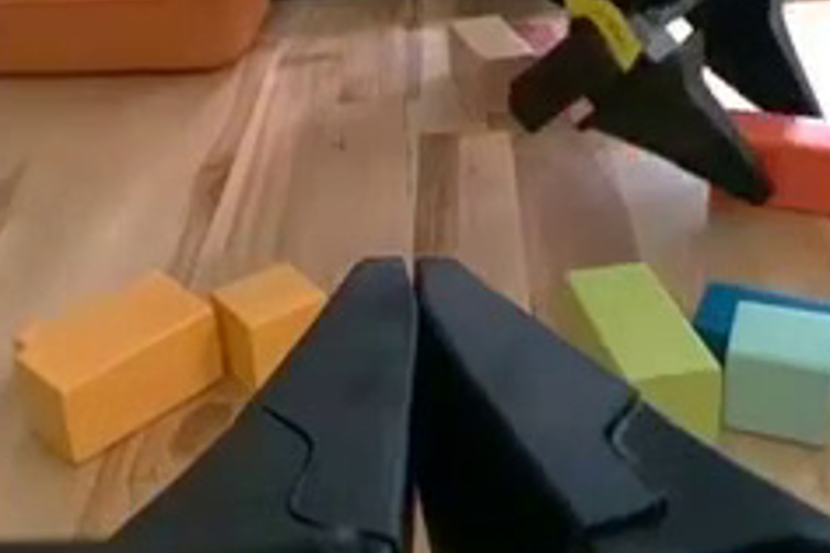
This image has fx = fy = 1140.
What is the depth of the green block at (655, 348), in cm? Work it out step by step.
True span ~ 6.2 cm
Edge pixels: (579, 272), (720, 413)
Apparent span = sqrt((720 - 579)**2 + (413 - 272)**2) = 199 px
Distance = focal length * true span / apparent span = 1140 * 6.2 / 199 = 35.5 cm
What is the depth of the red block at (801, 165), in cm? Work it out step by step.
True span ~ 3.5 cm
Edge pixels: (795, 207), (808, 120)
Apparent span = sqrt((808 - 795)**2 + (207 - 120)**2) = 88 px
Distance = focal length * true span / apparent span = 1140 * 3.5 / 88 = 45.3 cm
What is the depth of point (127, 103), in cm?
61.6
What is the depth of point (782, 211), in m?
0.460
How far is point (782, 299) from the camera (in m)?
0.357
